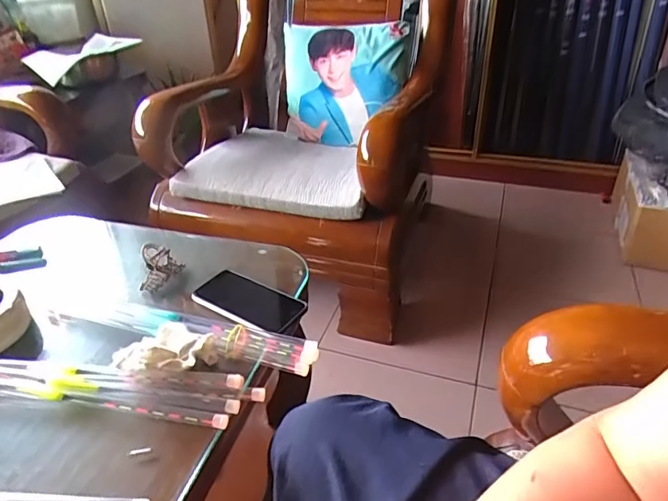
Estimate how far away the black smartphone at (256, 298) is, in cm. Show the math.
Opposite edges: (203, 284), (298, 323)
Actual size across the view ≈ 15.0 cm
Size in the image = √((298 - 203)² + (323 - 284)²) = 103 px
Focal length ≈ 490 px
Distance = focal length × actual size / size in the image = 490 × 15.0 / 103 = 71.4 cm
